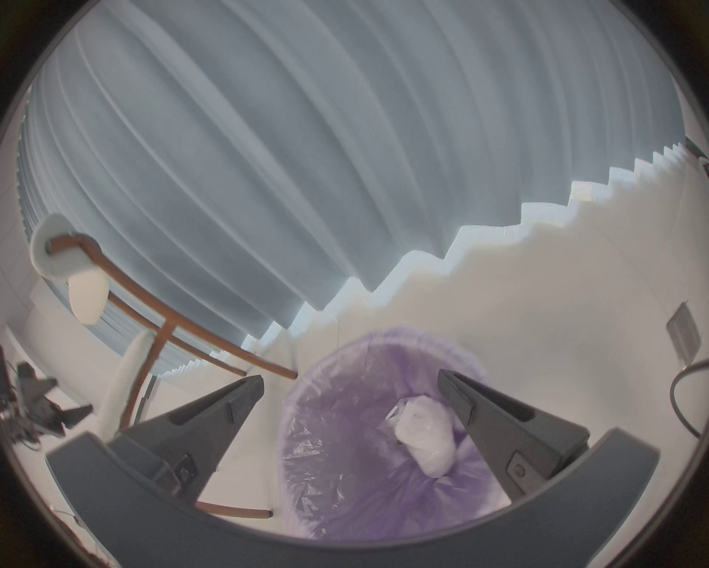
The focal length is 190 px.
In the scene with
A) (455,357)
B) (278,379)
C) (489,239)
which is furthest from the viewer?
(278,379)

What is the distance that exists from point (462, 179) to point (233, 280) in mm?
709

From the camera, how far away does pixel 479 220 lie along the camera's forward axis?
1.494 ft

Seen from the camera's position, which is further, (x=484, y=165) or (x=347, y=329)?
(x=347, y=329)

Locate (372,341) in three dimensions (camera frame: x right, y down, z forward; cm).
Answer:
(1.9, 5.9, 19.8)

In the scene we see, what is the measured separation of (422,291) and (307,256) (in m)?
0.340

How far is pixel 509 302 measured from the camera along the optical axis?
13.33 inches

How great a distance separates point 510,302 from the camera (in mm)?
337

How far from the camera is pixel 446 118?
29.5 centimetres

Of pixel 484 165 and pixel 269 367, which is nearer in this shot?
pixel 484 165

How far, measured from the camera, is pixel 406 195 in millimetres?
391

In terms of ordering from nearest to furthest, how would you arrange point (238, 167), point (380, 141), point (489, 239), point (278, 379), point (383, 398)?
point (383, 398)
point (380, 141)
point (238, 167)
point (489, 239)
point (278, 379)

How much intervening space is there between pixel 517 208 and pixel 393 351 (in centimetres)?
47.2

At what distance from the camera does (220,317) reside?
2.377ft

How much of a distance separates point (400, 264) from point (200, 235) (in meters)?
0.611

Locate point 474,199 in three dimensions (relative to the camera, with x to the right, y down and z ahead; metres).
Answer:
(0.309, -0.218, 0.416)

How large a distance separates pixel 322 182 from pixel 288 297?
1.423 ft

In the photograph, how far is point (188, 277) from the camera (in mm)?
556

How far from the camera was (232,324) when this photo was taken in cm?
69.7

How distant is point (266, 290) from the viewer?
24.35 inches

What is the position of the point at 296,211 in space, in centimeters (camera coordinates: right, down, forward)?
(-15.3, -19.5, 47.7)

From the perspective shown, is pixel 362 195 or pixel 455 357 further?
pixel 362 195

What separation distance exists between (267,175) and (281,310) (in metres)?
0.445
